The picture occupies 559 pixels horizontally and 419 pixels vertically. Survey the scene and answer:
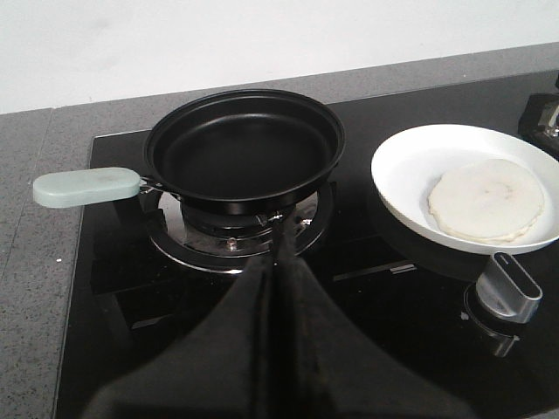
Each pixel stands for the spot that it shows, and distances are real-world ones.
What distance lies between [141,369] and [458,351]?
0.287 meters

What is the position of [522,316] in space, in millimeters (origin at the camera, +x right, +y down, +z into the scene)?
(166, 86, 296)

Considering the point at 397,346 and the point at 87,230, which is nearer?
the point at 397,346

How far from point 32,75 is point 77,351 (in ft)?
1.313

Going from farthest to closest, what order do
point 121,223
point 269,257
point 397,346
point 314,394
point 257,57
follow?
point 257,57, point 121,223, point 397,346, point 269,257, point 314,394

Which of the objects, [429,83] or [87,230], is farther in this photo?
[429,83]

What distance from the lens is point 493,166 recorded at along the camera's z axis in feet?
1.346

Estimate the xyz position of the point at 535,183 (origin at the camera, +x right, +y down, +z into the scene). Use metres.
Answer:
(0.228, -0.006, 0.386)

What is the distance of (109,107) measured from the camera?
582 millimetres

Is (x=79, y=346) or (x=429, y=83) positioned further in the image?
(x=429, y=83)

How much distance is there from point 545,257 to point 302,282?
0.339m

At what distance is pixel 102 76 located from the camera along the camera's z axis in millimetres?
575

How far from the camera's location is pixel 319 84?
2.067 feet

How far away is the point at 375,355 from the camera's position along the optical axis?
7.2cm

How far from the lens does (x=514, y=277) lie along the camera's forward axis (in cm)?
29.5

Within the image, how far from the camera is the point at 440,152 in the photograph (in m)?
0.466

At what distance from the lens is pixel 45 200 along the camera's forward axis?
0.261 m

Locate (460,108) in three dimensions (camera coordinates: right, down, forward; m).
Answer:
(0.234, -0.106, 0.559)

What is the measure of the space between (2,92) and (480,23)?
696 mm

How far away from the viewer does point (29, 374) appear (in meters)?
0.293

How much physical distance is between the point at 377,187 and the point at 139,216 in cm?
21.5

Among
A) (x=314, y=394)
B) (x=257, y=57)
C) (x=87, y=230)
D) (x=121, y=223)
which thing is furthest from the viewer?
(x=257, y=57)

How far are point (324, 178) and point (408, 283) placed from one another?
0.358 feet
